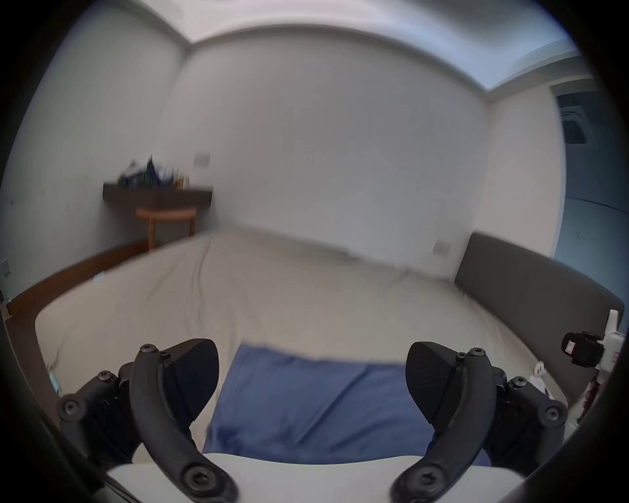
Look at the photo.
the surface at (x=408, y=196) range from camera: 128 cm
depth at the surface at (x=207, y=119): 120 cm
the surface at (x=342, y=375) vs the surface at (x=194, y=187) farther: the surface at (x=194, y=187)
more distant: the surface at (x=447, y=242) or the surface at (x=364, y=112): the surface at (x=447, y=242)
